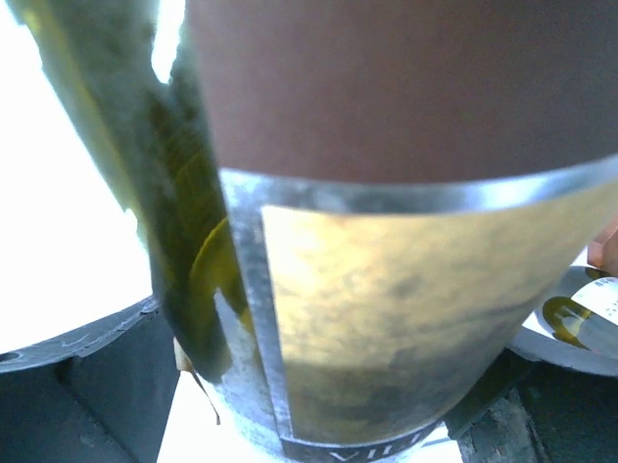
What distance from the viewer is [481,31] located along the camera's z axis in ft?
0.138

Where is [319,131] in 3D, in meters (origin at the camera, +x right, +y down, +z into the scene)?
(0.001, -0.012, 0.046)

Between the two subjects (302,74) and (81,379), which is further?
(81,379)

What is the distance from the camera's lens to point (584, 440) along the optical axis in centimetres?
6.2

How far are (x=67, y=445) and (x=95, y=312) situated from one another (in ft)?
1.452

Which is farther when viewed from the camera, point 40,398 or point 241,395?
point 241,395

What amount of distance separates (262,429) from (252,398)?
0.017 meters

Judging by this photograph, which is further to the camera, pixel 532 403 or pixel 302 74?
pixel 532 403

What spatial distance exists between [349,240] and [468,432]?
84 mm

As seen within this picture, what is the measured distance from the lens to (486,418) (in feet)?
0.302

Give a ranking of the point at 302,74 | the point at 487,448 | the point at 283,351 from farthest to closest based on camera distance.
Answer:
1. the point at 487,448
2. the point at 283,351
3. the point at 302,74

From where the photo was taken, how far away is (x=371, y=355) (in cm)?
6.7

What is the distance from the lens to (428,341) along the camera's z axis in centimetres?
6.5

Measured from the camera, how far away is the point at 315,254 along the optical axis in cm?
5.3

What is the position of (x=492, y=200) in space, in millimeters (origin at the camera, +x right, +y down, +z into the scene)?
(22, -4, 46)

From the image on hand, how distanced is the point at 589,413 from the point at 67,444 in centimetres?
9.1

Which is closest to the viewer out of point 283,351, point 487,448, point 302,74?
point 302,74

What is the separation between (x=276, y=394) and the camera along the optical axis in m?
0.083

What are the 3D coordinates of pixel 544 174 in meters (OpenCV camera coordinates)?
(0.028, -0.007, 0.045)

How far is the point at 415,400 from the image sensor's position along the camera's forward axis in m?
0.083

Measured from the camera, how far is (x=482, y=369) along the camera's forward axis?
0.084 metres
